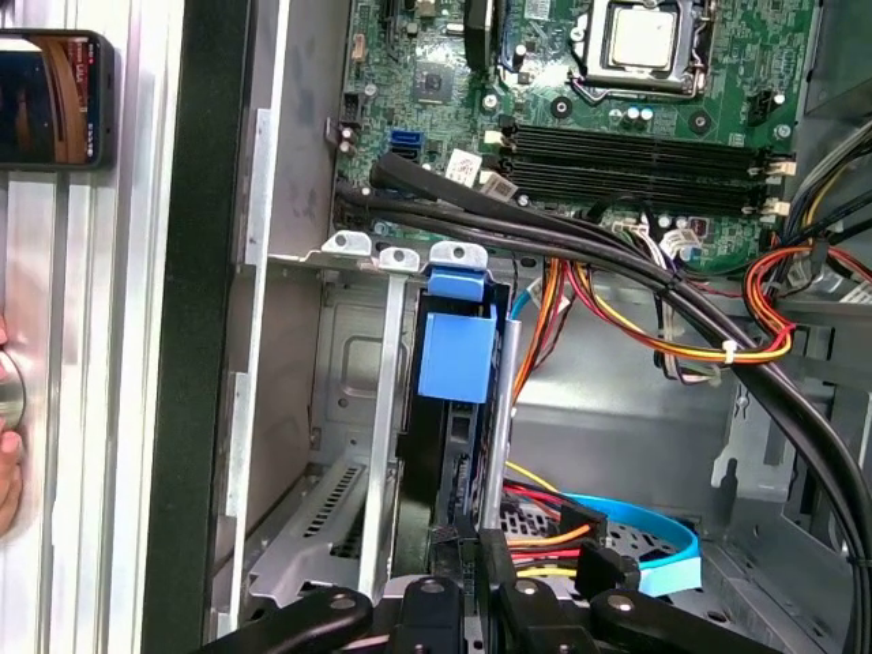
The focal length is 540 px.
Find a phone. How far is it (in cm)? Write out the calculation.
Location: (56, 71)
Endpoints: (57, 30), (57, 169)
Apparent span = 169 − 30 = 139 px
Physical span ≈ 7.9 cm
Distance from the camera = focal length × physical span ÷ apparent span = 540 × 7.9 ÷ 139 = 30.7 cm
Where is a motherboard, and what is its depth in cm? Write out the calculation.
Location: (579, 102)
Endpoints: (342, 135), (792, 135)
Apparent span = 792 − 342 = 450 px
Physical span ≈ 24.1 cm
Distance from the camera = focal length × physical span ÷ apparent span = 540 × 24.1 ÷ 450 = 28.9 cm
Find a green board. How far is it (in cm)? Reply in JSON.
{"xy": [760, 34], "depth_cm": 28.4}
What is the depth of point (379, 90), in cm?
29.7
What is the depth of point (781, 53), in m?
0.285
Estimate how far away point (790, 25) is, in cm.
28.3
